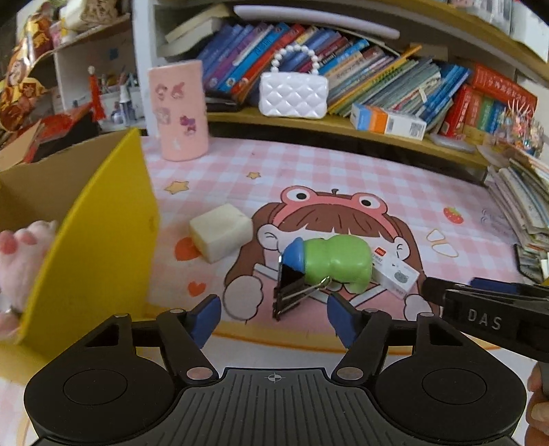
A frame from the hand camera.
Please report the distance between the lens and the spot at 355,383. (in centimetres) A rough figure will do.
Looks like 6 centimetres.

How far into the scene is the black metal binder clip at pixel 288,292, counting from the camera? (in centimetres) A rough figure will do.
18 centimetres, roughly.

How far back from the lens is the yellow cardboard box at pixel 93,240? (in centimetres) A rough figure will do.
Close to 12 centimetres.

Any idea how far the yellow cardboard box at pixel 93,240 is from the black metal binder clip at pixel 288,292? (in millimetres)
Estimated: 135 millimetres.

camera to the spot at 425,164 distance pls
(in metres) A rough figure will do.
Close to 0.44 metres.

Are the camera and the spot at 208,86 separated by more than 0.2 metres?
Yes

